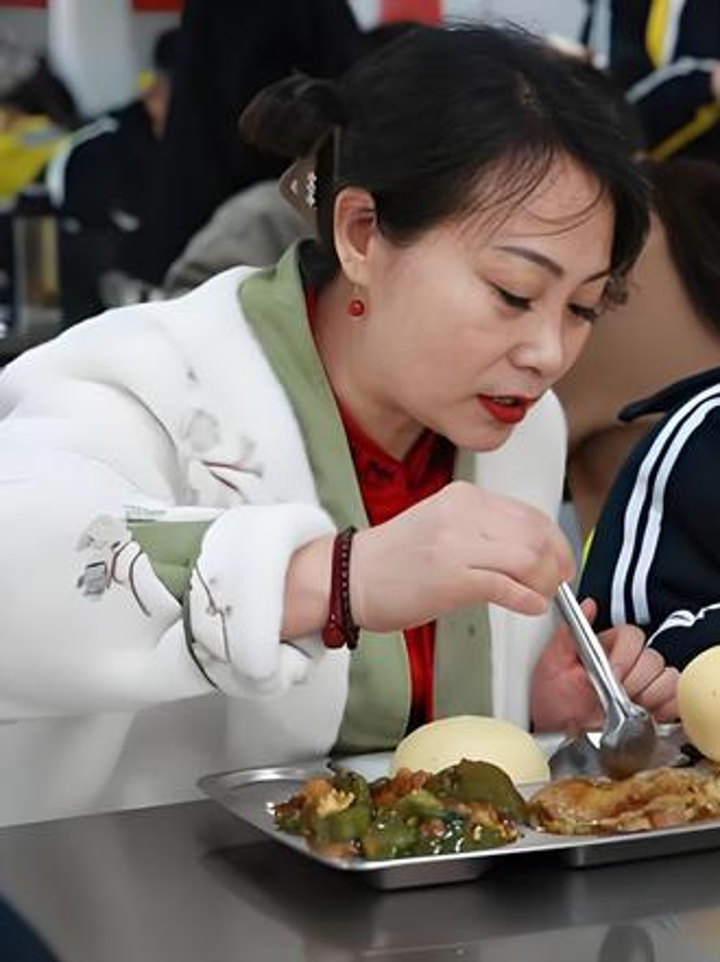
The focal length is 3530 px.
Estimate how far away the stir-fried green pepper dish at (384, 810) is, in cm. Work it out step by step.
Opposite edges: (274, 820), (525, 804)
Actual size ≈ 14.1 cm
Size in the image = √((525 - 274)² + (820 - 804)²) = 252 px
Depth = focal length · actual size / size in the image = 3530 · 14.1 / 252 = 197.5 cm
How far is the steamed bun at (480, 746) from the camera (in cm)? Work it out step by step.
Opposite edges: (393, 753), (549, 770)
Actual size ≈ 9.3 cm
Size in the image = √((549 - 393)² + (770 - 753)²) = 157 px
Depth = focal length · actual size / size in the image = 3530 · 9.3 / 157 = 209.1 cm
